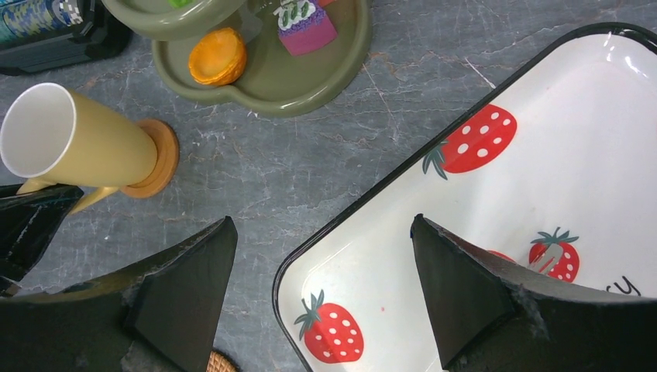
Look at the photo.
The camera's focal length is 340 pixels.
In the picture, would the yellow mug at column 71, row 143 be moved right or left to get to the strawberry tray at column 532, row 178?
right
Would the fingertips go beyond being level with the yellow mug at column 71, row 143 if the gripper moved 0.23 m the way it points?
Yep
